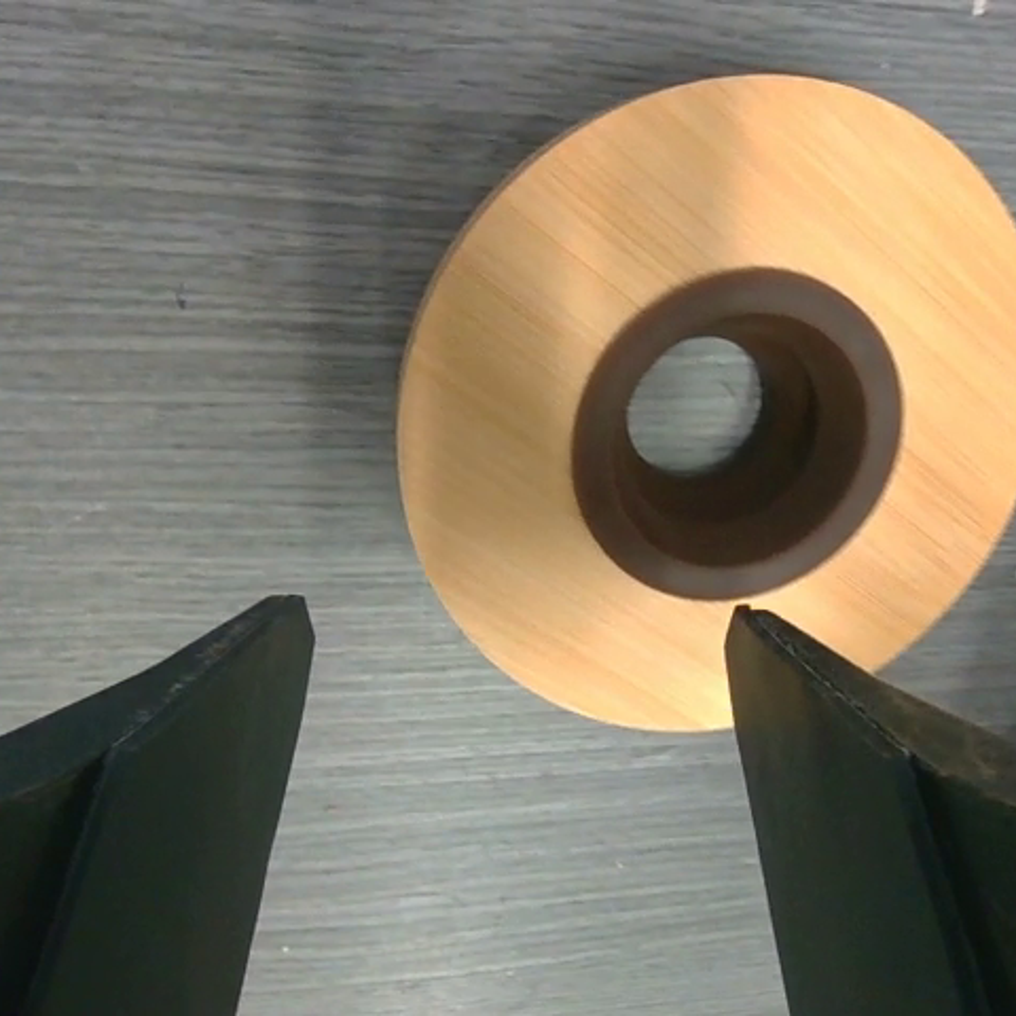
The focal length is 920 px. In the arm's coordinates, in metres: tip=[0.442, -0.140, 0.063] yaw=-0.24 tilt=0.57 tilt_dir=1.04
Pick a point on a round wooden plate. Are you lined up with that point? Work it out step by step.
Round wooden plate: at (760, 212)
Where the gripper would land: (497, 586)
Gap right in the picture ≈ 0.042 m
Gap up in the picture ≈ 0.064 m
Picture right, in the arm's axes = (cos(yaw), sin(yaw)) = (cos(-0.24), sin(-0.24)) = (0.971, -0.238)
Picture up, in the arm's axes = (-sin(yaw), cos(yaw)) = (0.238, 0.971)
Move = gap right · picture right + gap up · picture up = 0.042 · (0.971, -0.238) + 0.064 · (0.238, 0.971) = (0.056, 0.052) m
Target = tip + move = (0.442, -0.140) + (0.056, 0.052) = (0.498, -0.088) m
Distance to move = √(0.056² + 0.052²) = 0.076 m
Lined up (within 0.02 m)? 0.076 ≥ 0.02, so no
